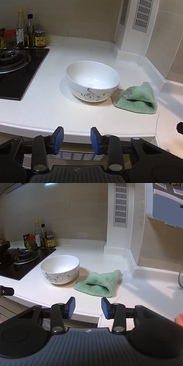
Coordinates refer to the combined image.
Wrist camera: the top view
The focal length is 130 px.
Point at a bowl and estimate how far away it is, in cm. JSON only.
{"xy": [93, 81], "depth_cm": 42.7}
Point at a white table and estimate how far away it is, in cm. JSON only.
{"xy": [47, 111], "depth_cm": 32.9}
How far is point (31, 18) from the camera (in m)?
0.543
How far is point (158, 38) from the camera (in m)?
0.455
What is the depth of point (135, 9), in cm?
43.9
